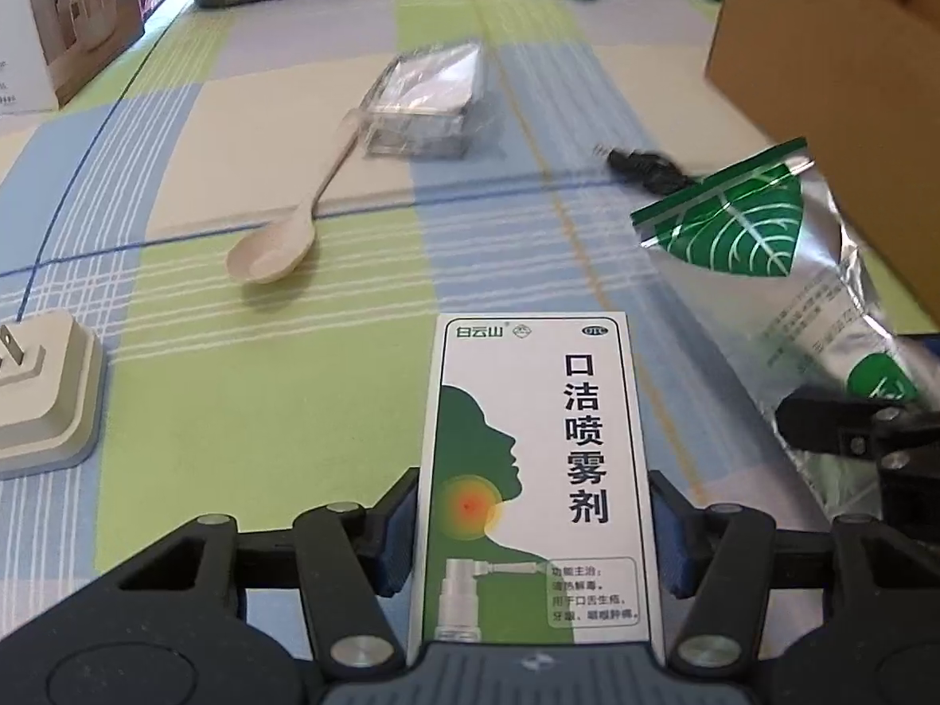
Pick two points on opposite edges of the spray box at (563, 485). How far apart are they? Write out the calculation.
Real span: about 5.2 cm
Opposite edges: (419, 485), (647, 486)
Span in pixels = sqrt((647 - 419)^2 + (486 - 485)^2) = 228 px
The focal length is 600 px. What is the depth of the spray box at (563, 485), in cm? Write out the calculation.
Distance = focal length * real span / span in pixels = 600 * 5.2 / 228 = 13.7 cm
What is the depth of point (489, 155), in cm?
31.4
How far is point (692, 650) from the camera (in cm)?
6.1
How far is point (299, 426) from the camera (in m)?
0.201
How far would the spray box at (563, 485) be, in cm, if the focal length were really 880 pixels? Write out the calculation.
Distance = focal length * real span / span in pixels = 880 * 5.2 / 228 = 20.1 cm
